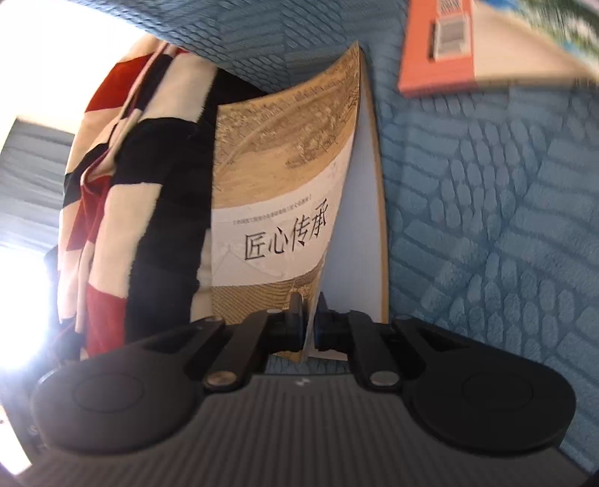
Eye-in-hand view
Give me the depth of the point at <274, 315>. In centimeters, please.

Somewhere near 9.5 centimeters.

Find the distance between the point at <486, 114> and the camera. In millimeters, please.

I'd say 113 millimeters.

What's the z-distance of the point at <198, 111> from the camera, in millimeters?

About 266 millimeters from the camera.

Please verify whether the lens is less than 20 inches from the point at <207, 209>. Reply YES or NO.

YES.

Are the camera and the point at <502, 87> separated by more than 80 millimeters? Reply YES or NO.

YES.

